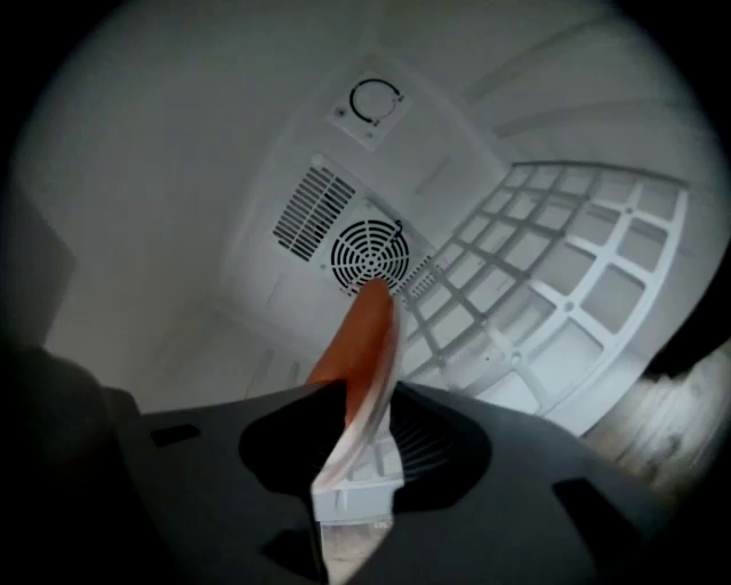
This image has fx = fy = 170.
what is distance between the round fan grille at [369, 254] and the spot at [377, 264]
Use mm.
~15 millimetres
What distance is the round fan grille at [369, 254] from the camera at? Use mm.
~185 millimetres
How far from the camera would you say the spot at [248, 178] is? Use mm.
~137 millimetres
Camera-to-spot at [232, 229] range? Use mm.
~161 millimetres
